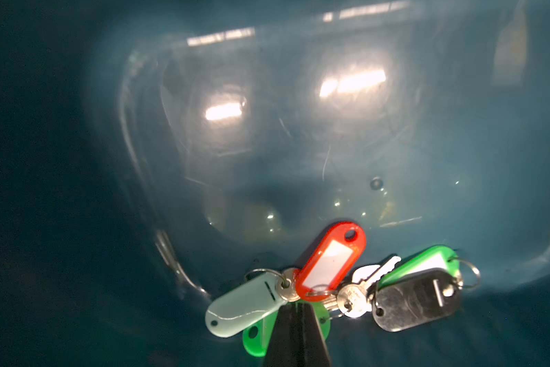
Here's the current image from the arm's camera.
Is the black-tag key located at column 422, row 299 more than 4 centimeters wide, edge to edge? Answer yes or no. no
Measure the black-tag key located at column 422, row 299 for me, longest side. Measure in cm. No need to be exact. about 5 centimeters
Find the depth of the black-tag key located at column 422, row 299. Measure in cm. No need to be exact. about 13 centimeters
